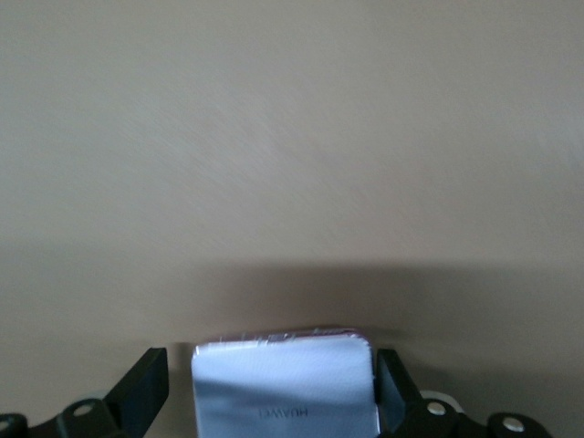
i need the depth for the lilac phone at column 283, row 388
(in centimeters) 14.0
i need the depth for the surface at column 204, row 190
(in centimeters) 15.2
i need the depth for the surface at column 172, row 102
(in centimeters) 15.2
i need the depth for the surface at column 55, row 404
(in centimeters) 15.6
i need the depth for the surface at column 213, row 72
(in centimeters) 15.1
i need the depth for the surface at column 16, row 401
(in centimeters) 15.7
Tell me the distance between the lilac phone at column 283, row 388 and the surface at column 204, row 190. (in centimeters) 8.8
